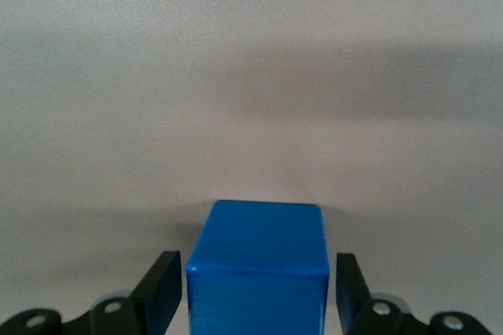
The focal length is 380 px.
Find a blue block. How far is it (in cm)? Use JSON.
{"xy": [257, 267], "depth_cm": 13.4}
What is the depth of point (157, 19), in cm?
15.2
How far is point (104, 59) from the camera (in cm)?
15.7
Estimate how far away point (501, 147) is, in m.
0.169
